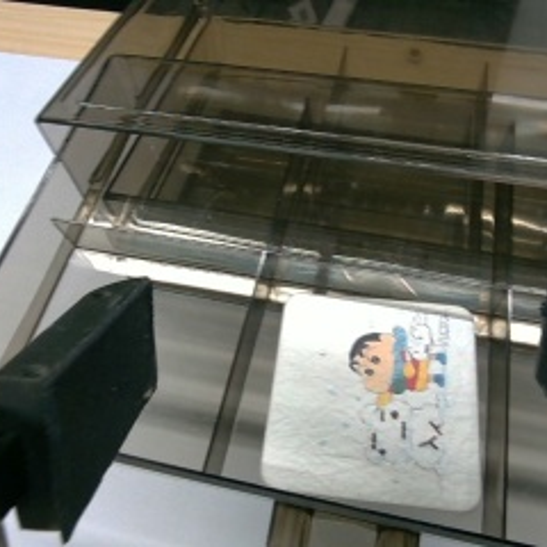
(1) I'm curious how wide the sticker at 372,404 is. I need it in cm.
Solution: approximately 5.7 cm
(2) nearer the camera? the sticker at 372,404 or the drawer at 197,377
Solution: the sticker
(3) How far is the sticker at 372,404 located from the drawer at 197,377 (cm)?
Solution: approximately 10.6 cm
